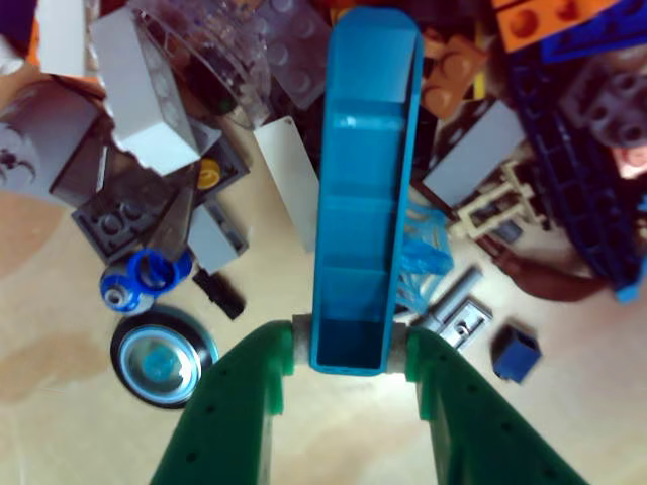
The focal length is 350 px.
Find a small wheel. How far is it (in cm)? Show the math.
Location: (163, 351)
Edge pixels: (132, 393), (186, 315)
Size in the image = sqrt((186 - 132)^2 + (393 - 315)^2) = 95 px
Real size: about 6.2 cm
Depth = focal length * real size / size in the image = 350 * 6.2 / 95 = 22.8 cm
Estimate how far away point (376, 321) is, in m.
0.12
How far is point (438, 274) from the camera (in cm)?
17.8
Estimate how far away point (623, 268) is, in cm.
16.1
